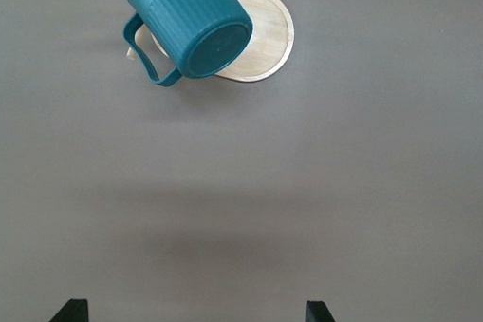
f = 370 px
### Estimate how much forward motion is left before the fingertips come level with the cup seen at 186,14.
Looks like 14.4cm.

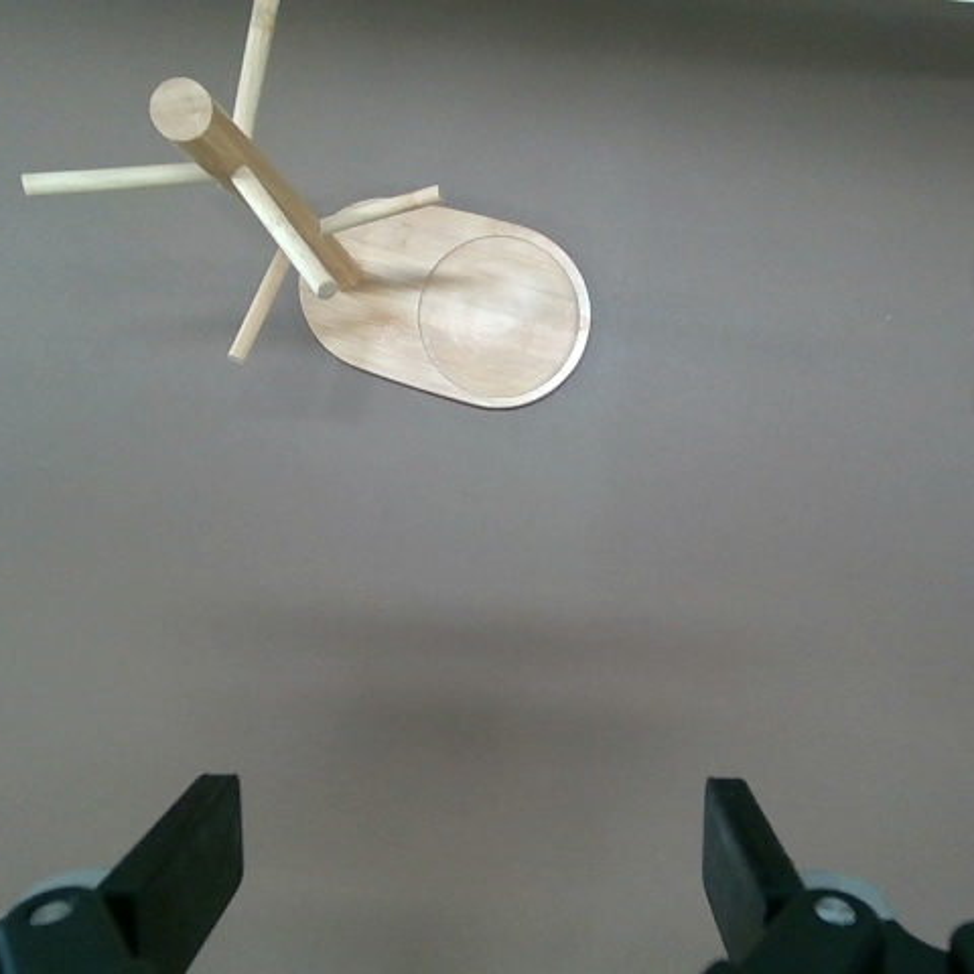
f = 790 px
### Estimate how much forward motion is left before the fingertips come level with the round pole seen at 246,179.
Looks like 18.6cm.

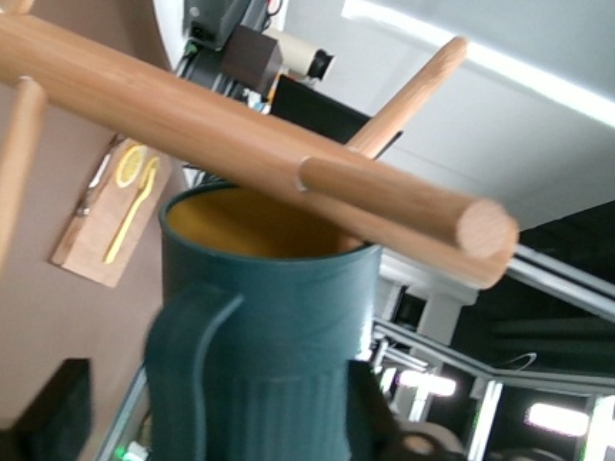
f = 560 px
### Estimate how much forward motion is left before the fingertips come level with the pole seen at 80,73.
Looks like 0.9cm.

